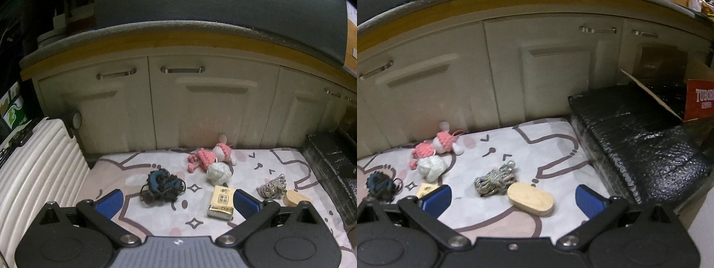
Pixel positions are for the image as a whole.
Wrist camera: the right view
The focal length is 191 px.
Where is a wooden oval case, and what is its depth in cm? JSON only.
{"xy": [531, 198], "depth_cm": 33.8}
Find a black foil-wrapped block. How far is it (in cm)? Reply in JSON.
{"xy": [637, 146], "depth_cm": 32.4}
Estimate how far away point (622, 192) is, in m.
0.295
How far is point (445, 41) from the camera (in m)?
0.340
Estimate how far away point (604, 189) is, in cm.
35.6
